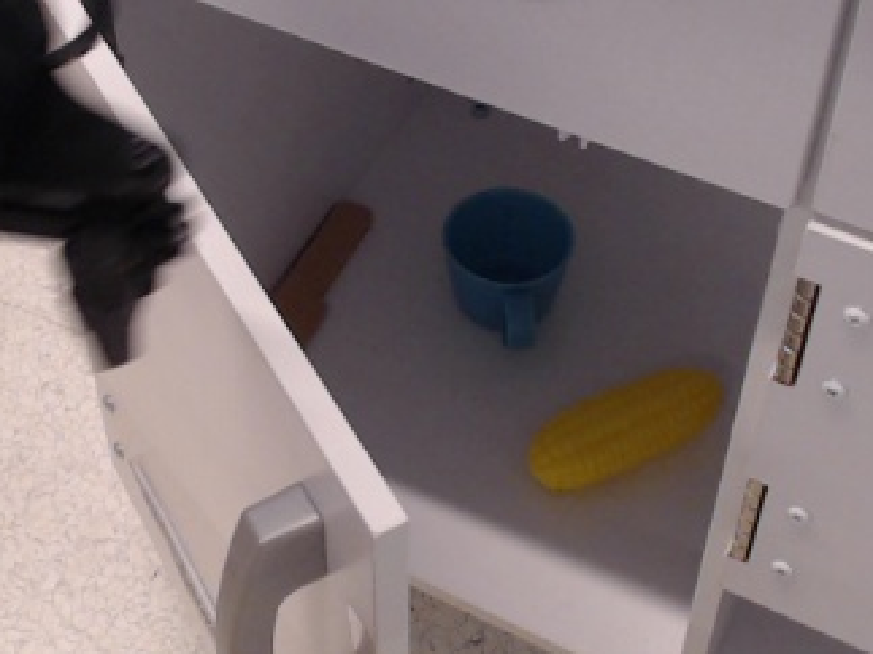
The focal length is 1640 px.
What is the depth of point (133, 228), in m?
0.36
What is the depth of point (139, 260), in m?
0.36
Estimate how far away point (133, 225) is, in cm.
35.9
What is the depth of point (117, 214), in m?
0.35
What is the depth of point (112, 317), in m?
0.38
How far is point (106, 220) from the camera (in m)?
0.35
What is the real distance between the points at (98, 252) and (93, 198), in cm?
1.2
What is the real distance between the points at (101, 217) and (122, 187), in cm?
0.8
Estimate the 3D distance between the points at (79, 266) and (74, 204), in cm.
1.4
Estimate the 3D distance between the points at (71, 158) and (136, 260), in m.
0.03
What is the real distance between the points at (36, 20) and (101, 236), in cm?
5.1
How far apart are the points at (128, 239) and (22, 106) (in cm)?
3.6
